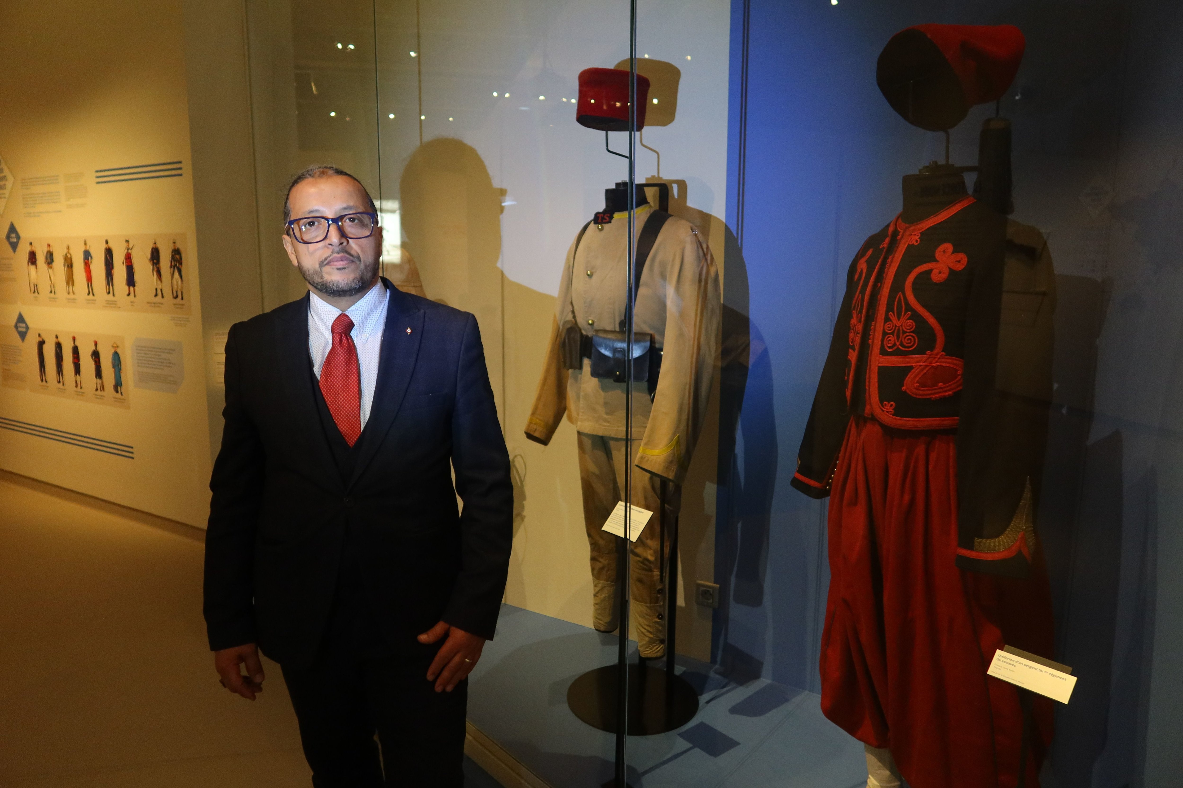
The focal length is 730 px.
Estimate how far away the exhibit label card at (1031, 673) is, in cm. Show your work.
Edges: (993, 657), (1073, 688)
Real size ≈ 15.3 cm
Size in the image = √((1073 − 993)² + (688 − 657)²) = 86 px
Depth = focal length × real size / size in the image = 730 × 15.3 / 86 = 129.9 cm
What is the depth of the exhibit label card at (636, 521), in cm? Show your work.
Edges: (609, 515), (643, 528)
Real size ≈ 9.4 cm
Size in the image = √((643 − 609)² + (528 − 515)²) = 36 px
Depth = focal length × real size / size in the image = 730 × 9.4 / 36 = 190.6 cm
